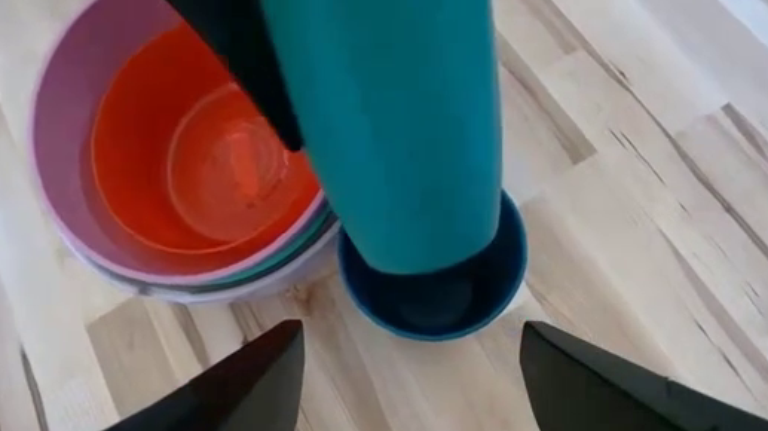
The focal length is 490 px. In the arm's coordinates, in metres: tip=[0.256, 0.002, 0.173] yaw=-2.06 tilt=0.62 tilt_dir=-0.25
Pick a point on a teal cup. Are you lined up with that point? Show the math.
Teal cup: pixel (401, 130)
Spot straight below the gripper: (443, 371)
Offset right in the image ≈ -0.004 m
Offset up in the image ≈ 0.061 m
Image right, in the arm's axes = (cos(yaw), sin(yaw)) = (cos(-2.06), sin(-2.06)) = (-0.470, -0.883)
Image up, in the arm's axes = (-sin(yaw), cos(yaw)) = (0.883, -0.470)
Move = offset right * image right + offset up * image up = -0.004 * (-0.470, -0.883) + 0.061 * (0.883, -0.470) = (0.056, -0.025) m
Goal = tip + move = (0.256, 0.002) + (0.056, -0.025) = (0.312, -0.023) m
Distance to move = sqrt(0.056^2 + (-0.025)^2) = 0.061 m
Lined up (within 0.02 m)? 0.061 >= 0.02, so no
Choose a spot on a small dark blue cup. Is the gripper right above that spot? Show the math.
Small dark blue cup: pixel (434, 293)
Spot straight below the gripper: (443, 371)
Offset right in the image ≈ -0.003 m
Offset up in the image ≈ 0.045 m
Image right, in the arm's axes = (cos(yaw), sin(yaw)) = (cos(-2.06), sin(-2.06)) = (-0.470, -0.883)
Image up, in the arm's axes = (-sin(yaw), cos(yaw)) = (0.883, -0.470)
Move = offset right * image right + offset up * image up = -0.003 * (-0.470, -0.883) + 0.045 * (0.883, -0.470) = (0.041, -0.019) m
Goal = tip + move = (0.256, 0.002) + (0.041, -0.019) = (0.297, -0.017) m
Distance to move = sqrt(0.041^2 + (-0.019)^2) = 0.045 m
Lined up (within 0.02 m)? 0.045 >= 0.02, so no
